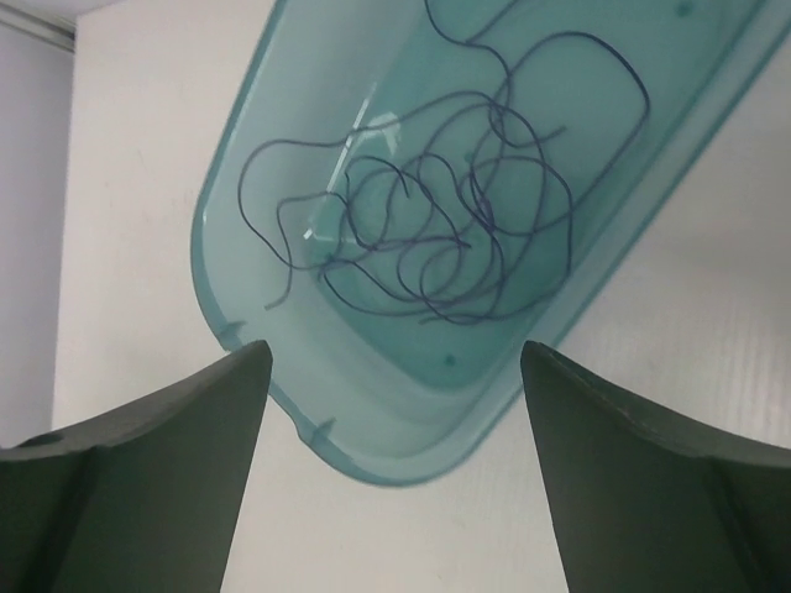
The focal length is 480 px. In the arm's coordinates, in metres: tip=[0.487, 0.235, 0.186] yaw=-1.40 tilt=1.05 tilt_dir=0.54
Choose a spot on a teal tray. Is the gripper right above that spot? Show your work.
Teal tray: at (438, 172)
Where the gripper would land: (542, 346)
Offset right in the image ≈ -0.066 m
Offset up in the image ≈ 0.116 m
Image right, in the arm's axes = (cos(yaw), sin(yaw)) = (cos(-1.40), sin(-1.40)) = (0.170, -0.985)
Image up, in the arm's axes = (-sin(yaw), cos(yaw)) = (0.985, 0.170)
Move = offset right × image right + offset up × image up = -0.066 × (0.170, -0.985) + 0.116 × (0.985, 0.170) = (0.103, 0.085) m
Goal = tip + move = (0.487, 0.235) + (0.103, 0.085) = (0.590, 0.320) m
Distance to move = √(0.103² + 0.085²) = 0.134 m
Lined up (within 0.02 m)? 0.134 ≥ 0.02, so no
